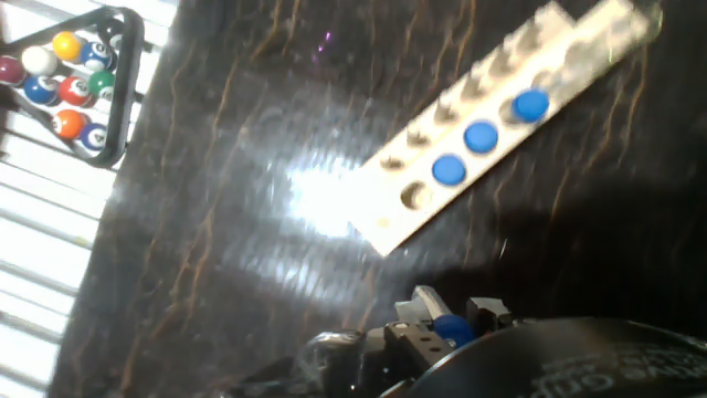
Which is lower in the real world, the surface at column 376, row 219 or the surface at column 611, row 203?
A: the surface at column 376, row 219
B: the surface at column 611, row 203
B
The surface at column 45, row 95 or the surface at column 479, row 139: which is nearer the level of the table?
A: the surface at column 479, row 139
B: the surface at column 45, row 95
B
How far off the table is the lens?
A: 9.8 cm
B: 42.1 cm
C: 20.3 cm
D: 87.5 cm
B
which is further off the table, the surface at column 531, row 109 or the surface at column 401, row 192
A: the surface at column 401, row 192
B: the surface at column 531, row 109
B
